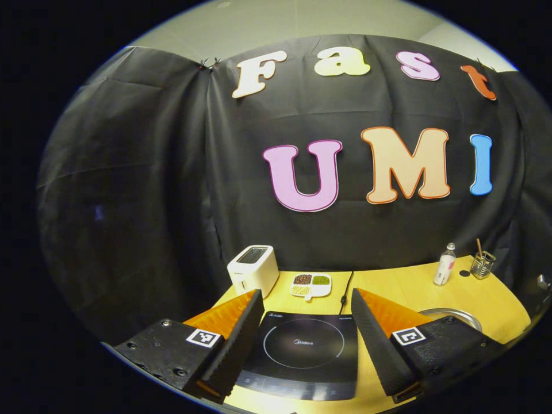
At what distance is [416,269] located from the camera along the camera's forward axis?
1.830 ft

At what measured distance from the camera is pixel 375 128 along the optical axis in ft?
1.778

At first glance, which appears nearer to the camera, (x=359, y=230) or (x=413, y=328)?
(x=413, y=328)

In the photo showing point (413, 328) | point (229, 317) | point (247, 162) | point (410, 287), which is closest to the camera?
point (413, 328)

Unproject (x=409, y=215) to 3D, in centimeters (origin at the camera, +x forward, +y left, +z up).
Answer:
(57.5, -51.0, -3.8)

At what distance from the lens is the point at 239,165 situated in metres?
0.749

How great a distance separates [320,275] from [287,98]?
821 mm

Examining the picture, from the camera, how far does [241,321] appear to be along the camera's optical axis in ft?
0.304

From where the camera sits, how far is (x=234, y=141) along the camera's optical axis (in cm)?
74.5

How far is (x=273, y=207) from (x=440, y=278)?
0.718 meters

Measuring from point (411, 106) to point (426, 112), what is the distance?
0.243 feet

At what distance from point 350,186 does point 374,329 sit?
61.5cm

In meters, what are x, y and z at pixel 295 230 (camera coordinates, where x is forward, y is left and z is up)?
(0.715, -0.075, -0.107)

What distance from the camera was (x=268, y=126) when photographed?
68.3 centimetres

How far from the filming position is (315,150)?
0.630 metres

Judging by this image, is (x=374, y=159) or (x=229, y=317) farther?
(x=374, y=159)

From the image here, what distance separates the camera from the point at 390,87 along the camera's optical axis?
0.496 metres

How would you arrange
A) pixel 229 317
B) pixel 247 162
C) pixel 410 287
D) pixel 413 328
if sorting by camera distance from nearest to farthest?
pixel 413 328, pixel 229 317, pixel 410 287, pixel 247 162

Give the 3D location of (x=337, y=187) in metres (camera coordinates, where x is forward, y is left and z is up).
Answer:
(0.637, -0.221, 0.081)

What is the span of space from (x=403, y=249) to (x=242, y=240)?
0.694 meters

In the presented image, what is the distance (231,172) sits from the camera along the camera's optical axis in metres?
0.763

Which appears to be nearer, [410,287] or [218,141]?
[410,287]

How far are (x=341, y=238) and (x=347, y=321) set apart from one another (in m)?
0.371
